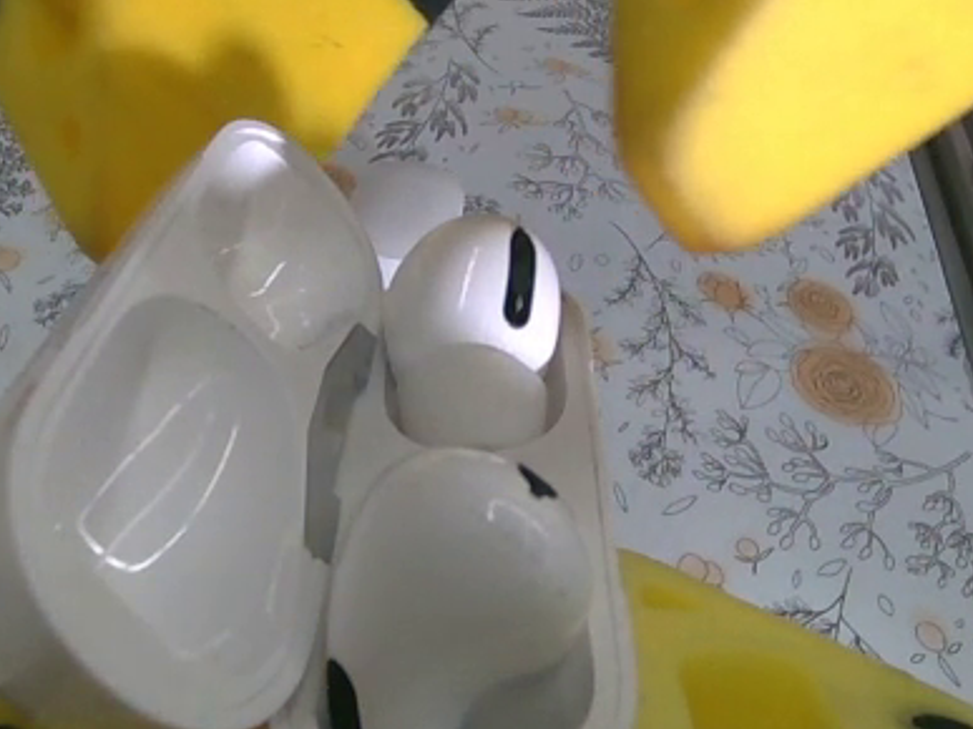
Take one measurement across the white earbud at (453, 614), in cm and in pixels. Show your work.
Real size ~ 1.5 cm
Opposite edges: (328, 614), (587, 614)
Size in the image = 587 - 328 = 259 px
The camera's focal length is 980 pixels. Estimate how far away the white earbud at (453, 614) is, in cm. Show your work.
Distance = focal length * real size / size in the image = 980 * 1.5 / 259 = 5.7 cm
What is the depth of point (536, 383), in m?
0.081
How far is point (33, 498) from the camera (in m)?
0.047
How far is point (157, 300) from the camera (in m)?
0.065
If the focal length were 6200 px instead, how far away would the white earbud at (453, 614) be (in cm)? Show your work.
Distance = focal length * real size / size in the image = 6200 * 1.5 / 259 = 35.9 cm
